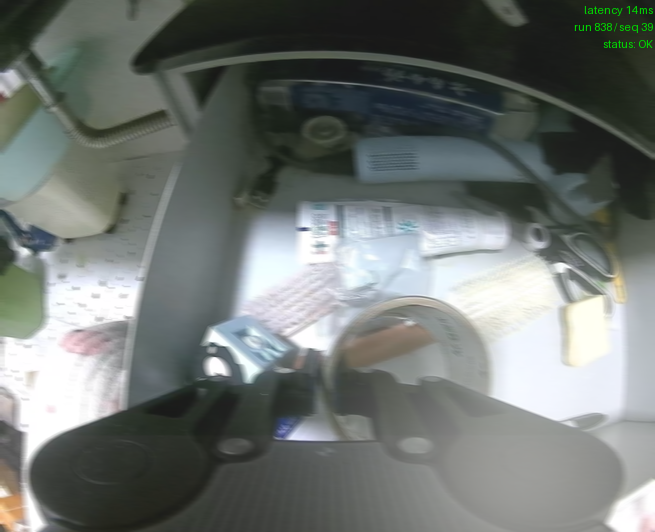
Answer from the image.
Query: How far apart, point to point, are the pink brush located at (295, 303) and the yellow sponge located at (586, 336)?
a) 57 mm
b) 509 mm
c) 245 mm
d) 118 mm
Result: c) 245 mm
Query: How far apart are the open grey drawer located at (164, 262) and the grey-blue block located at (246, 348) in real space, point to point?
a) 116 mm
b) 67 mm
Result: b) 67 mm
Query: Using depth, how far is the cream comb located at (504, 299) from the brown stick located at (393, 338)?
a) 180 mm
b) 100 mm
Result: b) 100 mm
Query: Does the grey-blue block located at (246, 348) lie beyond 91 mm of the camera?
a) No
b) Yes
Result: b) Yes
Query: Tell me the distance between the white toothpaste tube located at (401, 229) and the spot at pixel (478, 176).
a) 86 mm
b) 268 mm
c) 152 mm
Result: a) 86 mm
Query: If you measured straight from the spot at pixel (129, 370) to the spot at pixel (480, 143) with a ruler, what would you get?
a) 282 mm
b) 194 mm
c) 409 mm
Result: a) 282 mm
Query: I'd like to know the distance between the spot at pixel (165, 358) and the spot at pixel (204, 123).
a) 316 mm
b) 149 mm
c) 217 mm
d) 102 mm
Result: b) 149 mm
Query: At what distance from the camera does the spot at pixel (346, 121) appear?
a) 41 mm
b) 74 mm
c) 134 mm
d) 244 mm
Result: d) 244 mm
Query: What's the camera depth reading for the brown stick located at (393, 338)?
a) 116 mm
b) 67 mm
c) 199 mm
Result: c) 199 mm
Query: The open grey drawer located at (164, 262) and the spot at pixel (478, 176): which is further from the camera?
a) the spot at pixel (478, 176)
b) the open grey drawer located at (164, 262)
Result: a) the spot at pixel (478, 176)
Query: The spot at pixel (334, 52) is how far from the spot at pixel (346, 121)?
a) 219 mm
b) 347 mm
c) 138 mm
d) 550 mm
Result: c) 138 mm
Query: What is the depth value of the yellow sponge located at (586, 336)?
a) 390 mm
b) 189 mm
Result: b) 189 mm
